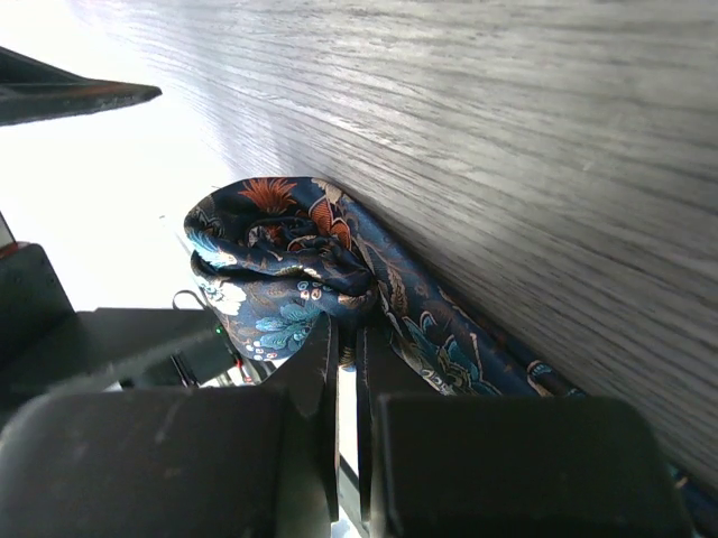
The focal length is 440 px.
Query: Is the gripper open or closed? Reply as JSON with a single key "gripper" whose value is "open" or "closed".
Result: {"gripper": "closed"}
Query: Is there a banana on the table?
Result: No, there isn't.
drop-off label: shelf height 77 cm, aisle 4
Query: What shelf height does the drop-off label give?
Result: 77 cm
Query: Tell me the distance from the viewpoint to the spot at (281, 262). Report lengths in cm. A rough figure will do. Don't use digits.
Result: thirteen centimetres
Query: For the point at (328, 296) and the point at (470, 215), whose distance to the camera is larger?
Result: the point at (328, 296)
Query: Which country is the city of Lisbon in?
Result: Portugal
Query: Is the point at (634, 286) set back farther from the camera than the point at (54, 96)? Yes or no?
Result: no
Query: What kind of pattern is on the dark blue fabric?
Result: It has a floral pattern with flowers and leaves.
